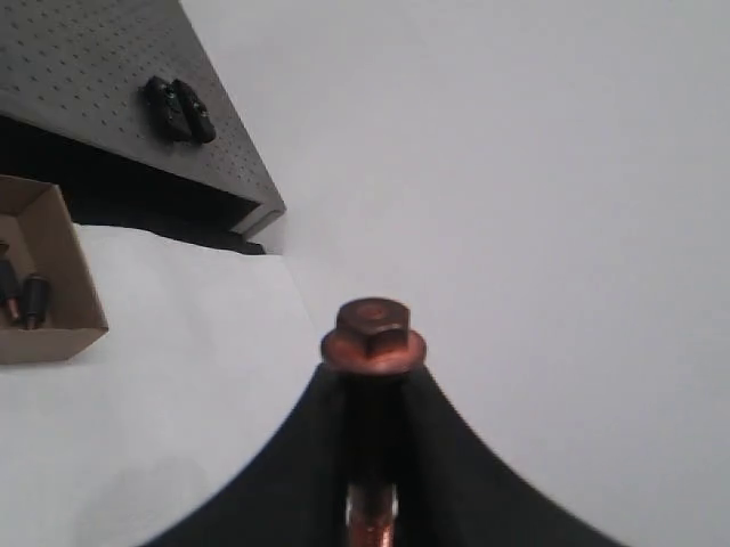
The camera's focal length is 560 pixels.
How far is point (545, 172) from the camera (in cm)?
74.1
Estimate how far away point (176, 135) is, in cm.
71.5
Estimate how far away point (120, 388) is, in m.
0.503
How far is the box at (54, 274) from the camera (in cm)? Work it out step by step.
True span ~ 15.6 cm
Edges: (54, 186), (54, 360)
Span in pixels = 360 - 186 = 174 px
Distance = focal length * true span / span in pixels = 560 * 15.6 / 174 = 50.2 cm
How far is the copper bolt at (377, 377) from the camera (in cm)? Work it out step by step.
True span ~ 3.8 cm
Edges: (366, 298), (394, 496)
Span in pixels = sqrt((394 - 366)**2 + (496 - 298)**2) = 200 px
Distance = focal length * true span / span in pixels = 560 * 3.8 / 200 = 10.6 cm
